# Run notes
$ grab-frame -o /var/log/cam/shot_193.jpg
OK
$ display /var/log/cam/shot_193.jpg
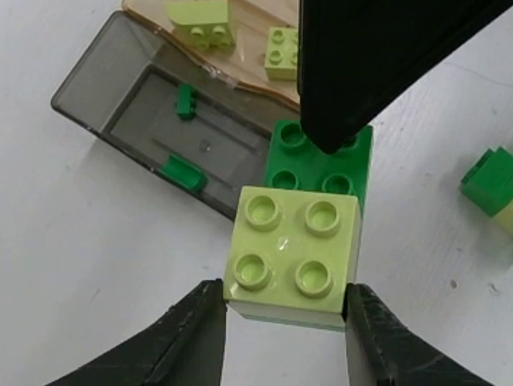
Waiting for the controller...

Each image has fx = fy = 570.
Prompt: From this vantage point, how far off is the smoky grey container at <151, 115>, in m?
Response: 0.441

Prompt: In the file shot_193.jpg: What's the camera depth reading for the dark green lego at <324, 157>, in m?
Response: 0.164

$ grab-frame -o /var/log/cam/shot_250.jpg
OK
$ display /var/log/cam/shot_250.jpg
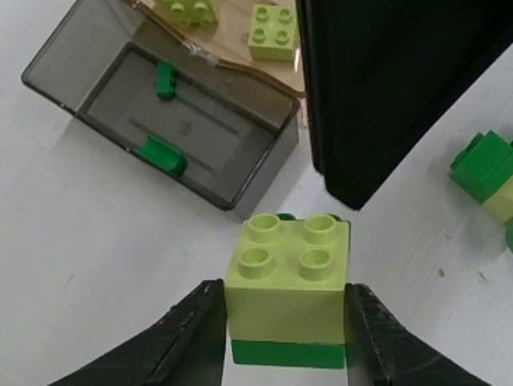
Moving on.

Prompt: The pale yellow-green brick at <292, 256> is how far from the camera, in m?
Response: 0.144

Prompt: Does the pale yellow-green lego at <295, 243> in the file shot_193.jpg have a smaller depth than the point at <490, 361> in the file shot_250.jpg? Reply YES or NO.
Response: YES

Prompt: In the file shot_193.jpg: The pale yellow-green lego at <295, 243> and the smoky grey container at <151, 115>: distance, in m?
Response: 0.319

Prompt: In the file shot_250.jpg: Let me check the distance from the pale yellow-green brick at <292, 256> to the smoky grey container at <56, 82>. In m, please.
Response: 0.294

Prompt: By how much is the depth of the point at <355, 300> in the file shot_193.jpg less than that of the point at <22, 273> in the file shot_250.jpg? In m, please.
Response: 0.280

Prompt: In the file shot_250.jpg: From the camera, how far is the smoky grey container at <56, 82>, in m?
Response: 0.387

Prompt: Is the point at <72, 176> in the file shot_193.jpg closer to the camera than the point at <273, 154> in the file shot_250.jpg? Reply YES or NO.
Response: NO

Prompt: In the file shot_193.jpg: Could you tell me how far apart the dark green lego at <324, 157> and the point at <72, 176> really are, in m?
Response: 0.317

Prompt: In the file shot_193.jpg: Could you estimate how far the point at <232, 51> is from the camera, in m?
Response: 0.444

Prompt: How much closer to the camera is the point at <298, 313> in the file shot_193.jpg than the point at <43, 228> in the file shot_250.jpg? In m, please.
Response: 0.272

